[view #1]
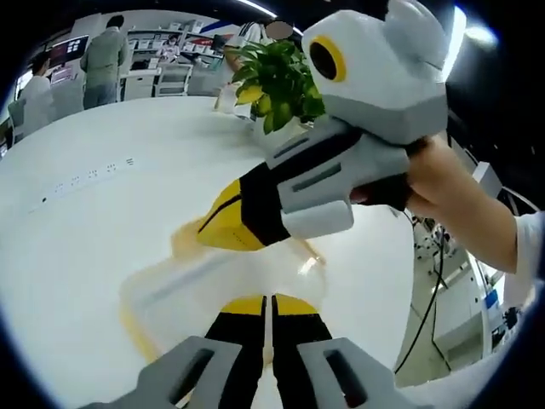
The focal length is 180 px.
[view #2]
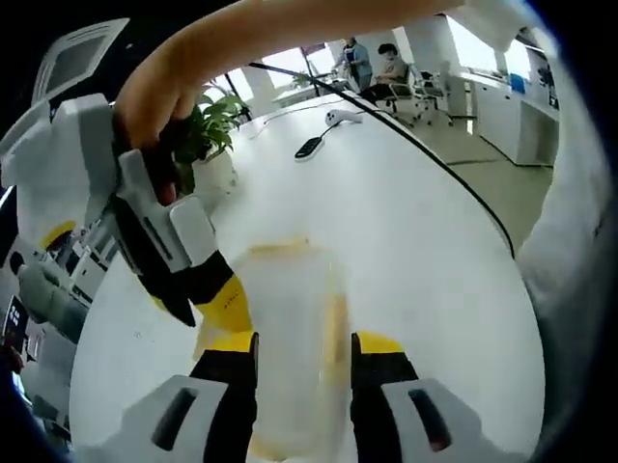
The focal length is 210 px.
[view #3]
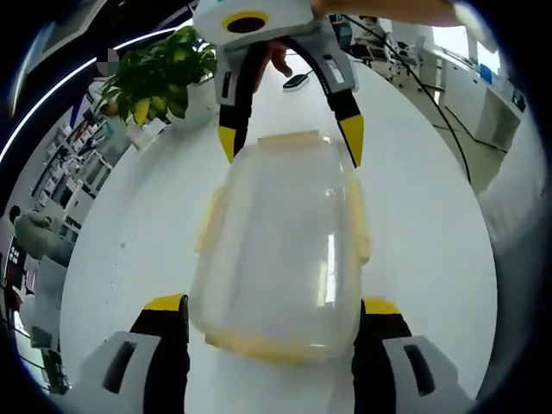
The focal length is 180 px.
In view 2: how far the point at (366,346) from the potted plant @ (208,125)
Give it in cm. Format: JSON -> {"result_cm": 54.0}
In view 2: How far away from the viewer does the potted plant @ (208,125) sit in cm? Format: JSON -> {"result_cm": 41.1}
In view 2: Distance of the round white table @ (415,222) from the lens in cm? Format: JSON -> {"result_cm": 24.6}
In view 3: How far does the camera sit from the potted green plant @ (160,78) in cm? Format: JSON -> {"result_cm": 25.7}
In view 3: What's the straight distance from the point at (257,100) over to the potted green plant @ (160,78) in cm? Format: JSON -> {"result_cm": 26.2}
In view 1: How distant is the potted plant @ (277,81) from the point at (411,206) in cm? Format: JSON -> {"result_cm": 37.8}
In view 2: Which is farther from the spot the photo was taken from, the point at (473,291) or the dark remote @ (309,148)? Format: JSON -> {"result": "dark remote @ (309,148)"}
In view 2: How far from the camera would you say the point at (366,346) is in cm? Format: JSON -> {"result_cm": 8.7}
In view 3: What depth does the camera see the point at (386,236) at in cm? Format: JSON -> {"result_cm": 15.8}
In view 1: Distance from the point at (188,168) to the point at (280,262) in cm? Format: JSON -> {"result_cm": 24.2}
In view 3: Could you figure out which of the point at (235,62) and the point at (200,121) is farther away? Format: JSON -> {"result": "point at (200,121)"}
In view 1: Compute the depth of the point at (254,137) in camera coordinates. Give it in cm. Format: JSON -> {"result_cm": 53.3}
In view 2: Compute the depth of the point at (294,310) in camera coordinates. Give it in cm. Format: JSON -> {"result_cm": 22.3}
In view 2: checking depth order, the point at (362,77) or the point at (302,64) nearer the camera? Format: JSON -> {"result": "point at (362,77)"}
